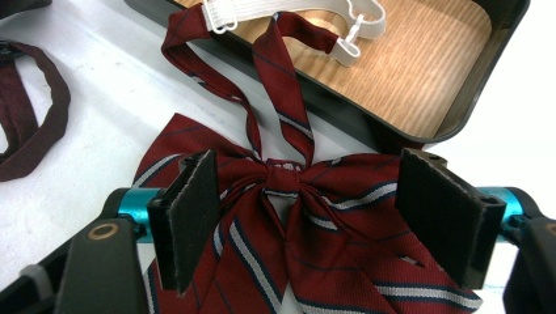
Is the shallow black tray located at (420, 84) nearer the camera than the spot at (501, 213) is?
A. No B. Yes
A. No
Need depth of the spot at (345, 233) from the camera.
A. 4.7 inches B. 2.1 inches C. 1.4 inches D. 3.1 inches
A. 4.7 inches
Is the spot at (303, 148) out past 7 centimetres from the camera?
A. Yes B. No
A. Yes
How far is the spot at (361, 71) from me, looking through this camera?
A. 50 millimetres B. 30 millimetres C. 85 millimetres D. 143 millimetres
D. 143 millimetres
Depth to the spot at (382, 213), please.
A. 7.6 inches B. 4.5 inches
B. 4.5 inches
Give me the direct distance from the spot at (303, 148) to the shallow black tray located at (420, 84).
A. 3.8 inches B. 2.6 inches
B. 2.6 inches
